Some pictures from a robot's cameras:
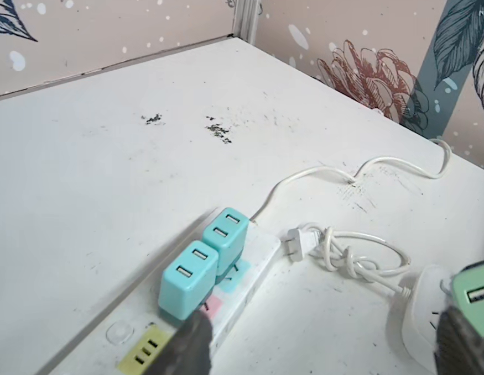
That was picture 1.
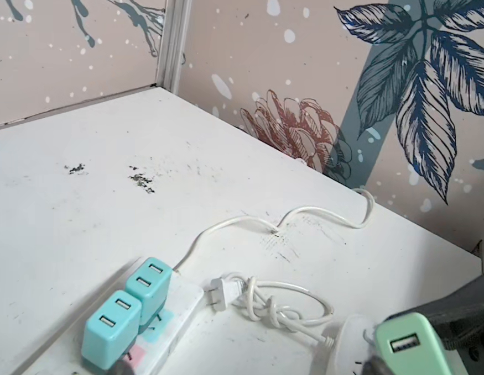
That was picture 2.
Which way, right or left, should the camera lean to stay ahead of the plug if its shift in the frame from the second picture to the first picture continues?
right
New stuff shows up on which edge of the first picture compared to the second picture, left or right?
left
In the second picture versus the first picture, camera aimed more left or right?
right
